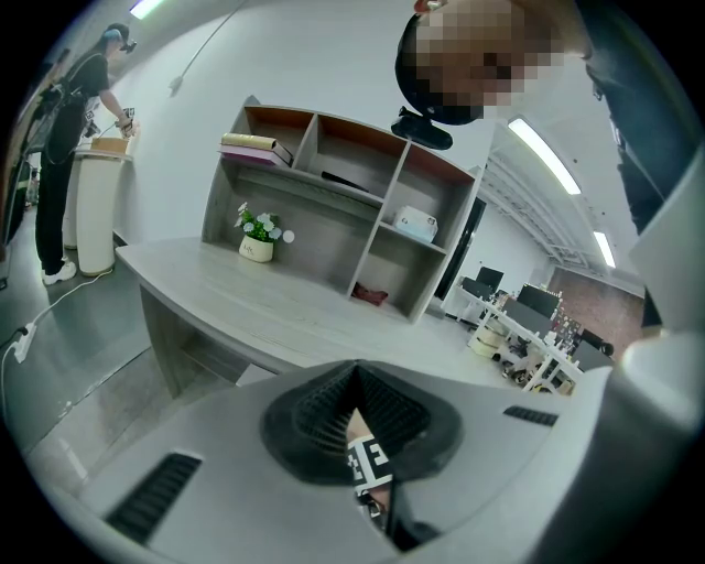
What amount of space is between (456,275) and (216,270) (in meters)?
4.23

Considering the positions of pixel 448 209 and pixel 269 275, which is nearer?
pixel 269 275

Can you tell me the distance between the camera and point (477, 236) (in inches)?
128.31

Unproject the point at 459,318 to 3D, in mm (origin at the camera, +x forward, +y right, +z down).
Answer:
(3709, 2673, 953)

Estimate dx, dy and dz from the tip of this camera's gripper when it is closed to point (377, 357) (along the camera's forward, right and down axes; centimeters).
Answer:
(21.3, 4.1, 10.4)

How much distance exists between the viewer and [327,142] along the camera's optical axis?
494 mm

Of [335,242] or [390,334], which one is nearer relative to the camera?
[390,334]

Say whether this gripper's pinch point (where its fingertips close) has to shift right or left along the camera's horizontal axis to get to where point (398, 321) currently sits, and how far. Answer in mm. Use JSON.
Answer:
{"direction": "right", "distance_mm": 139}

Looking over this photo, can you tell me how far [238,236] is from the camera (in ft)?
1.94

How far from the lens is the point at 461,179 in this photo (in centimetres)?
44.9

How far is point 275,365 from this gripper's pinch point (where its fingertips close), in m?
0.20

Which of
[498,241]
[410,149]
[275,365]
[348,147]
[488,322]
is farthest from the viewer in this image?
[498,241]

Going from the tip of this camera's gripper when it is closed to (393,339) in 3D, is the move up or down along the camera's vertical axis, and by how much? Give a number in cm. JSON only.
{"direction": "down", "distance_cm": 9.8}

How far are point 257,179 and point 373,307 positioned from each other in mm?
658

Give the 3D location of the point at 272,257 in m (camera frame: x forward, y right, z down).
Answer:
(0.620, -0.323, -0.096)

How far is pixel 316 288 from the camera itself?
0.53 m

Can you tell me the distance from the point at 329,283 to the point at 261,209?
1.301 ft

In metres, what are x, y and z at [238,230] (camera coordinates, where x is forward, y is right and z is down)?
(0.586, -0.472, -0.207)

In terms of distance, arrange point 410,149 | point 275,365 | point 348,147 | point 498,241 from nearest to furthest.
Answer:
1. point 275,365
2. point 410,149
3. point 348,147
4. point 498,241

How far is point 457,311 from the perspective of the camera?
3.67 m

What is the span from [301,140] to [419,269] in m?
0.66

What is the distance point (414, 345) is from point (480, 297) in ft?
10.02

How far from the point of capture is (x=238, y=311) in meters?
0.28

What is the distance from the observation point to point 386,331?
17.18 inches

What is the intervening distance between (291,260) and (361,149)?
1.613 feet

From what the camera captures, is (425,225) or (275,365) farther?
(425,225)

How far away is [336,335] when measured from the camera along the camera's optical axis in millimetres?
342
